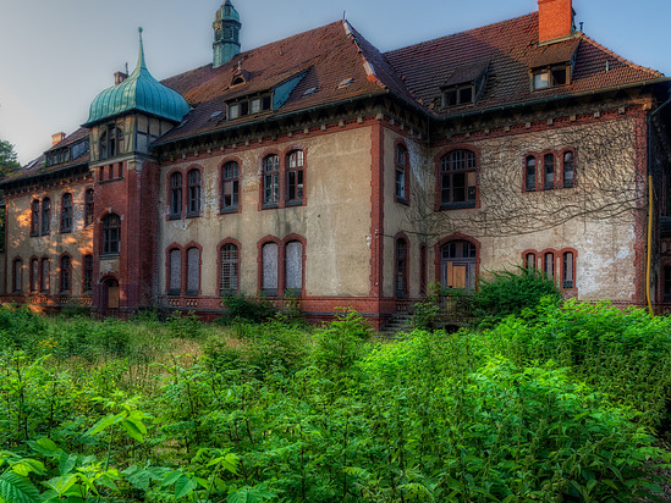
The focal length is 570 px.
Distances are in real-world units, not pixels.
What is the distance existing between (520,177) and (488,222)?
1851mm

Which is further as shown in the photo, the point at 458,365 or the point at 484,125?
the point at 484,125

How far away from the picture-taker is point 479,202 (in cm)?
2244

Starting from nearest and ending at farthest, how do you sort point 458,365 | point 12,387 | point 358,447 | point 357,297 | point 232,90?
point 358,447 → point 12,387 → point 458,365 → point 357,297 → point 232,90

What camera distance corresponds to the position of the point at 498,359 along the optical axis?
5.04 meters

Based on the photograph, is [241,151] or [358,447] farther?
[241,151]

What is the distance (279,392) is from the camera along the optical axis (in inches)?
195

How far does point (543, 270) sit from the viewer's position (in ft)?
69.2

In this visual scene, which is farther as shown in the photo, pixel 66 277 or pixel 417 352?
pixel 66 277

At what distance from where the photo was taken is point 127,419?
197 cm

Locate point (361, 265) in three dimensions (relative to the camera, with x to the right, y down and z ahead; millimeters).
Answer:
(785, 533, 20656)

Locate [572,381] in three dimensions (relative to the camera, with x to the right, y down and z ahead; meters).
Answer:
(1.95, 1.12, 5.16)

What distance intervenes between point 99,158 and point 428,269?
16.1 metres

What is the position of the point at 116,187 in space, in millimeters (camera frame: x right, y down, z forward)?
(-10305, -3054, 25551)

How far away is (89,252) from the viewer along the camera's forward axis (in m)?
27.1

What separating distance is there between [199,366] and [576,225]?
18.6 metres

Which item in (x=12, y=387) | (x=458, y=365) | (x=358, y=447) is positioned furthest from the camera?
(x=458, y=365)

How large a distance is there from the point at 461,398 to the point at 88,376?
4.46 m

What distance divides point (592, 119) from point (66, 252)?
23845 millimetres

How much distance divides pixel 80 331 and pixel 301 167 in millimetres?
12284

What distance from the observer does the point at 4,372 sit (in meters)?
4.36

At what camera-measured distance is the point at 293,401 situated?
4.22 meters

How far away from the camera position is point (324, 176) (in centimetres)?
2174
